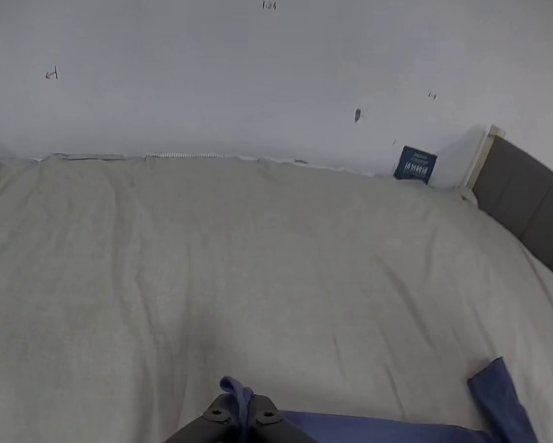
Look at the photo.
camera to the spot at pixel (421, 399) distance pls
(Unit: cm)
The depth is 26.8 centimetres.
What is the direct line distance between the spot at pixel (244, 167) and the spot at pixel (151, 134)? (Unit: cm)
They're about 32.6 centimetres apart.
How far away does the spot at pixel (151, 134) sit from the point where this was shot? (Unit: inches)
About 31.3 inches.
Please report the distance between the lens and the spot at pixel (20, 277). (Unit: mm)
The spot at pixel (20, 277) sits about 286 millimetres away.
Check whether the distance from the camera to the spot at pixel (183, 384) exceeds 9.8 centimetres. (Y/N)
Y
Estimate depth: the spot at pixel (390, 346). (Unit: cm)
Around 32.9 centimetres.
